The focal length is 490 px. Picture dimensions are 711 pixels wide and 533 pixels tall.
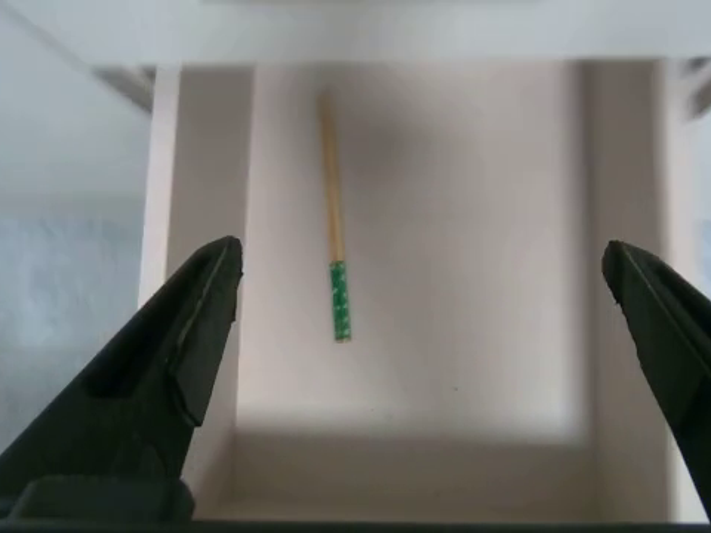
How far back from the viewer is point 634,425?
1.090 ft

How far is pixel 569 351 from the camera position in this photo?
16.09 inches

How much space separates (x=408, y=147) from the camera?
453mm

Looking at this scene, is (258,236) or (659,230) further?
(258,236)

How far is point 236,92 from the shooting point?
434 mm

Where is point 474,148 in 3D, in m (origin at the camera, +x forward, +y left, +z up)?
(0.444, -0.112, 0.110)

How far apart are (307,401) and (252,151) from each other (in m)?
0.24

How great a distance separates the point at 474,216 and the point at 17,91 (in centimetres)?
36.2

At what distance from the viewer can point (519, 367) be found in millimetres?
414

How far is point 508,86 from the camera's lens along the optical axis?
447 millimetres

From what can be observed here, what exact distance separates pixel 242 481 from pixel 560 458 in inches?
10.95

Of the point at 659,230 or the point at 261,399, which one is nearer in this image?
the point at 659,230

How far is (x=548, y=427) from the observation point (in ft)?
1.33

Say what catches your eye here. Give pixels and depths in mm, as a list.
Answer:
- chopsticks (336, 222): 450 mm
- drawer (200, 222): 373 mm

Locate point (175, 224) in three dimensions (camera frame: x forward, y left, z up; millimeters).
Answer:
(337, 121, 29)

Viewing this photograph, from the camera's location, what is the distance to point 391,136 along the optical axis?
456 millimetres

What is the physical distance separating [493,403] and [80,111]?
0.41 metres
